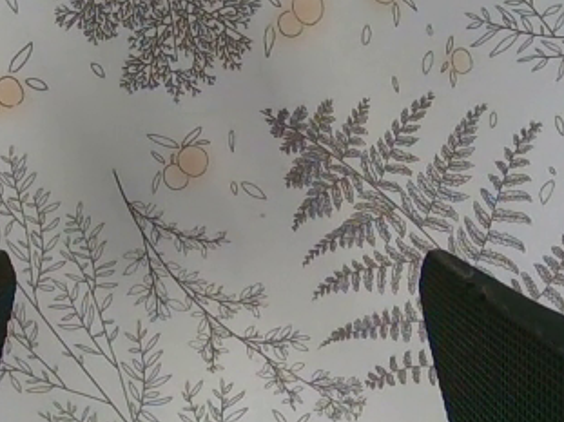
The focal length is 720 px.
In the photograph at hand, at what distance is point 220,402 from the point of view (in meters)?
0.250

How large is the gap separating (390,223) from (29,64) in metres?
0.126

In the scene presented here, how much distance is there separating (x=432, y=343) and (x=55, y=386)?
0.477 feet

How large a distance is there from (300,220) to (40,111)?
3.53 inches

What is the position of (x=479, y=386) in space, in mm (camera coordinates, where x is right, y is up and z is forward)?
(32, -29, 120)

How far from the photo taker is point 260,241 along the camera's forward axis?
0.236 meters

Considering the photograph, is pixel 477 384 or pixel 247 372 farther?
pixel 247 372

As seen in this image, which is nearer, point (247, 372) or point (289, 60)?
point (289, 60)

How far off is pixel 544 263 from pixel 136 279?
138mm

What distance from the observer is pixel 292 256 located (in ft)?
0.783

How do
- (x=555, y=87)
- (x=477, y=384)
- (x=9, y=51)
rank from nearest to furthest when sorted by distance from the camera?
(x=477, y=384) < (x=9, y=51) < (x=555, y=87)

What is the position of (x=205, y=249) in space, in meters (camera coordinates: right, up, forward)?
(-0.025, -0.012, 0.234)

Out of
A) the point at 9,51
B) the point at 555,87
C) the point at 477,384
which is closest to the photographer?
the point at 477,384

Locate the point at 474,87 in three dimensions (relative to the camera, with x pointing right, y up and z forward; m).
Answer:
(0.061, 0.040, 0.231)

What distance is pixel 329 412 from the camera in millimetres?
257

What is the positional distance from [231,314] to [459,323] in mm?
123

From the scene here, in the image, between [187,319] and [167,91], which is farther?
[187,319]

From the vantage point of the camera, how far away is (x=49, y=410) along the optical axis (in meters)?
0.243

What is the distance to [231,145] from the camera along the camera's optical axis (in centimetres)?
22.6

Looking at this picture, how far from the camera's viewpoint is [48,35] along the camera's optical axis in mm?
209

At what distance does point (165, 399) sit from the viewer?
247 mm

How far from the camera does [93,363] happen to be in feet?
0.787
